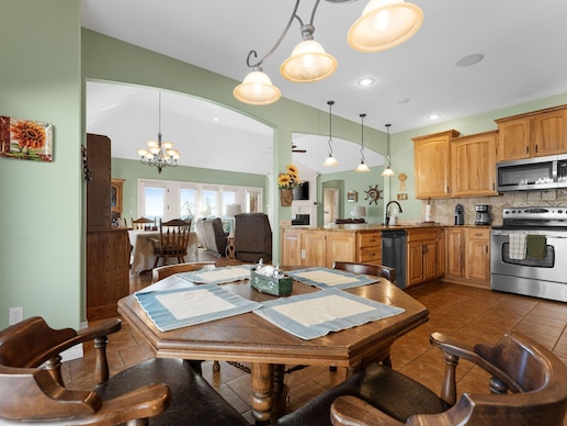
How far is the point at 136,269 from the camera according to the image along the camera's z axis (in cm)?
461

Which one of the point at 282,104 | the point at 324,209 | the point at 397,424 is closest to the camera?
the point at 397,424

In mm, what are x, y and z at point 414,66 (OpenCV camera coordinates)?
(1462, -1646, 3325)

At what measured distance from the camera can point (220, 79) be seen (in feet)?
11.4

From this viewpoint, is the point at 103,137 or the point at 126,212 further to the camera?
the point at 126,212

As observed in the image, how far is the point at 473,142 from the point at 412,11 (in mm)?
4122

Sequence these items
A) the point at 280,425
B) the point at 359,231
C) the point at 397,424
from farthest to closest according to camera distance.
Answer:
the point at 359,231 → the point at 280,425 → the point at 397,424

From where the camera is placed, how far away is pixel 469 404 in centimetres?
50

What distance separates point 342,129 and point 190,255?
347 centimetres

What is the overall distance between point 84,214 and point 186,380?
2051 millimetres

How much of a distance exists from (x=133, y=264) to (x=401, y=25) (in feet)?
15.5

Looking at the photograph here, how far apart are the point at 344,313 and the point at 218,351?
0.46 m

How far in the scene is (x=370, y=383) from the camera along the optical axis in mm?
1034

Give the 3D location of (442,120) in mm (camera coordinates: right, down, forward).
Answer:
(2779, -1620, 5178)

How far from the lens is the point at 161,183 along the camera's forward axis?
338 inches

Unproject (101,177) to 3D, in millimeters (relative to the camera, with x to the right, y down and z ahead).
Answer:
(-1882, -363, 2902)

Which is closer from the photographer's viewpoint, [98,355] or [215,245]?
[98,355]

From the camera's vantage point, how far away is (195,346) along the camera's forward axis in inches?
30.0

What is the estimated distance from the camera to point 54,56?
2.05 meters

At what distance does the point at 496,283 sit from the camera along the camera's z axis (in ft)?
13.3

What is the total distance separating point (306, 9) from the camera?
243cm

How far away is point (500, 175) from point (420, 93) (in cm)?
170

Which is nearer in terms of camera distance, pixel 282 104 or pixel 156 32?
pixel 156 32
